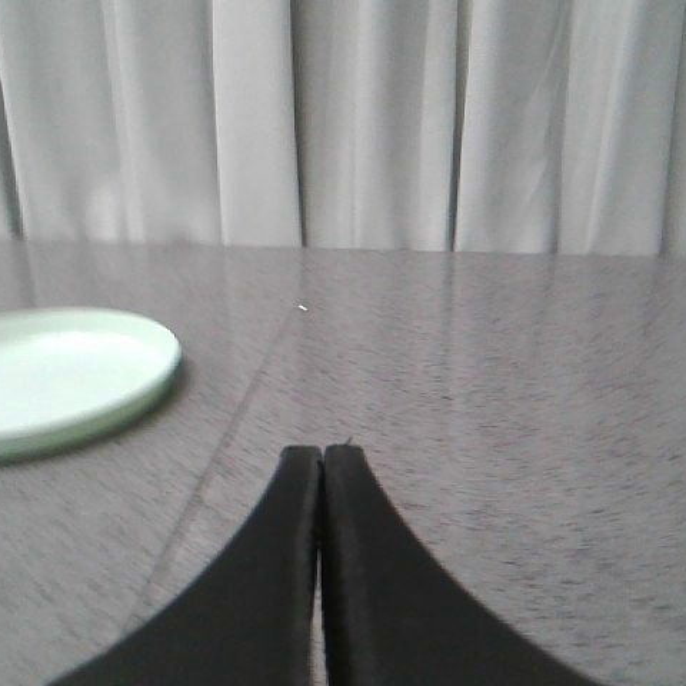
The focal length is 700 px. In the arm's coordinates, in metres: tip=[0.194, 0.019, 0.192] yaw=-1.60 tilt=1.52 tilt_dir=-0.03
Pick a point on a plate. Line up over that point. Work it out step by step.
Plate: at (23, 378)
Where the gripper would land: below the picture
Gap right in the picture ≈ -0.176 m
Gap up in the picture ≈ 0.281 m
Picture right, in the arm's axes = (cos(yaw), sin(yaw)) = (cos(-1.60), sin(-1.60)) = (-0.029, -1.000)
Picture up, in the arm's axes = (-sin(yaw), cos(yaw)) = (1.000, -0.029)
Move = gap right × picture right + gap up × picture up = -0.176 × (-0.029, -1.000) + 0.281 × (1.000, -0.029) = (0.286, 0.168) m
Target = tip + move = (0.194, 0.019) + (0.286, 0.168) = (0.480, 0.187) m
Distance to move = √(0.286² + 0.168²) = 0.332 m
Lined up to begin with (within 0.02 m)? 0.332 ≥ 0.02, so no
